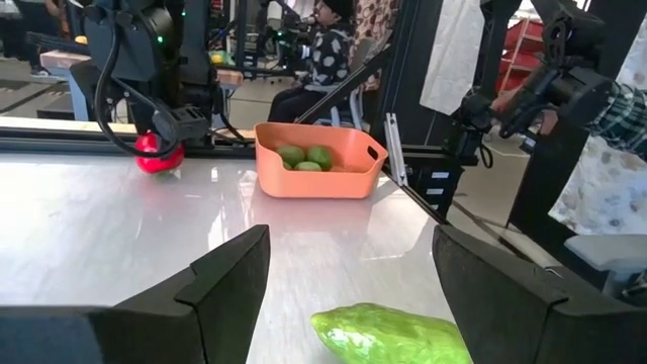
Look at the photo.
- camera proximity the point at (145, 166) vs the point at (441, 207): the point at (145, 166)
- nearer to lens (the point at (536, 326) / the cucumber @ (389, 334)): the point at (536, 326)
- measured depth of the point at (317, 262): 37 cm
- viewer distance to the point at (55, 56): 128 cm
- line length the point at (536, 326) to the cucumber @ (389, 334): 20 cm
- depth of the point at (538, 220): 202 cm
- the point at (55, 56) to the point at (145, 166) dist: 124 cm
